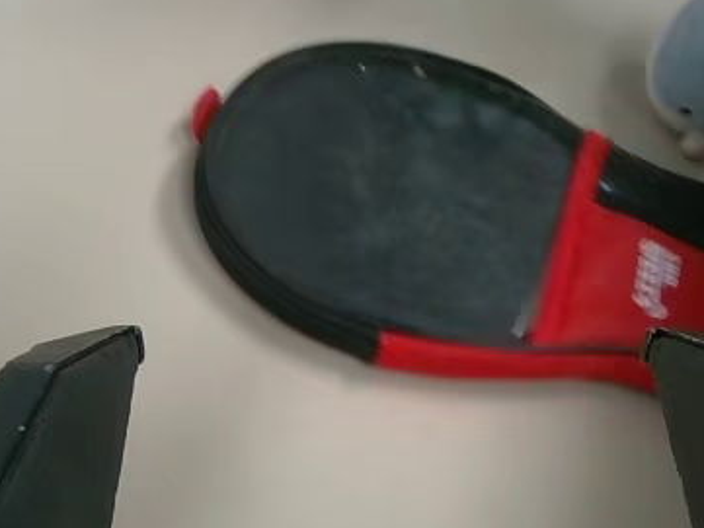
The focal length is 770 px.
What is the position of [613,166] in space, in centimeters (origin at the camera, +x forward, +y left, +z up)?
(33.4, -11.2, 4.2)

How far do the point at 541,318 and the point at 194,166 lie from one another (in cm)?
15.7

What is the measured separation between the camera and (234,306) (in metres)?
0.282

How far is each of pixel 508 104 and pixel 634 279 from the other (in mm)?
110

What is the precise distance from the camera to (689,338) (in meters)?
0.096

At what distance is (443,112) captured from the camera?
35.2 centimetres

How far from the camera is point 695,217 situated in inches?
12.69

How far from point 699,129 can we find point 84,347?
0.359 meters

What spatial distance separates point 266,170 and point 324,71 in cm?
7.3

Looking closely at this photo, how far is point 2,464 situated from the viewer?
0.207 feet

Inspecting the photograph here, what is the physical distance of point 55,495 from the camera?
0.070 metres

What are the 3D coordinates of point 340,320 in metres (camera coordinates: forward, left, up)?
(0.268, 0.004, -0.020)

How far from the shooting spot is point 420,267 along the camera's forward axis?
0.291 meters

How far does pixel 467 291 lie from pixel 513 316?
2.0 centimetres

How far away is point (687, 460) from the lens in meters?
0.093

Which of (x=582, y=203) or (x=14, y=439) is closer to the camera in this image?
(x=14, y=439)

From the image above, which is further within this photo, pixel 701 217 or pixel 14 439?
pixel 701 217

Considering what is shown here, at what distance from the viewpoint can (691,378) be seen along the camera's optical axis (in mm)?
94

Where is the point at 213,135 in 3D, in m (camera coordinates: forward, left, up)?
(0.316, 0.057, 0.052)

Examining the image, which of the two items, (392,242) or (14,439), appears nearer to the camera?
(14,439)

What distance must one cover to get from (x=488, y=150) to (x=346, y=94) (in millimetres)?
69
